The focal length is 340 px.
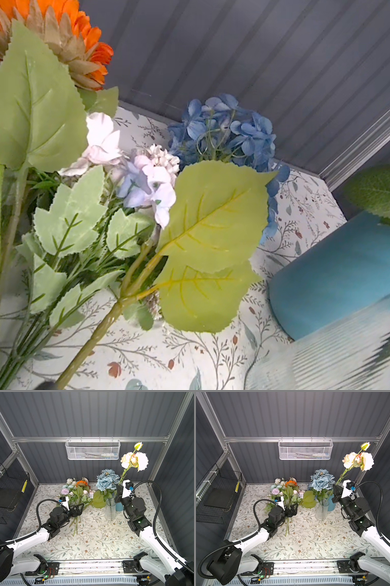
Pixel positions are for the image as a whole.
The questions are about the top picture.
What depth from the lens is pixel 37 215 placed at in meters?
0.251

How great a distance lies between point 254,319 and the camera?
39.6 centimetres

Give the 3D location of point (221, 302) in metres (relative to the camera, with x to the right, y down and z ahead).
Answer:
(0.028, 0.100, 0.337)

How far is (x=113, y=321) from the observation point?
25.3cm

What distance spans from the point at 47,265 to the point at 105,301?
0.251 feet

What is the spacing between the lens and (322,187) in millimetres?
759

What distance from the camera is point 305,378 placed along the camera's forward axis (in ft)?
0.953

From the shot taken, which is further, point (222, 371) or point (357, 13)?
point (357, 13)

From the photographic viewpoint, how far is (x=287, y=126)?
2.256 ft

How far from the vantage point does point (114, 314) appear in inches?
10.05

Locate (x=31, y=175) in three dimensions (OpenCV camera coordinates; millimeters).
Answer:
(-117, -13, 264)

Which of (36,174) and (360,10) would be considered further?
(360,10)

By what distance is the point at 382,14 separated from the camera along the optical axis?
21.39 inches

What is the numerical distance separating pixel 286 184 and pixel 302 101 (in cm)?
15.3

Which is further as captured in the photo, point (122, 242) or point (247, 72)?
point (247, 72)

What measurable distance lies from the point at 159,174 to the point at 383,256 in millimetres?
232

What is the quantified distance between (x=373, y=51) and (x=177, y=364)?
587 millimetres
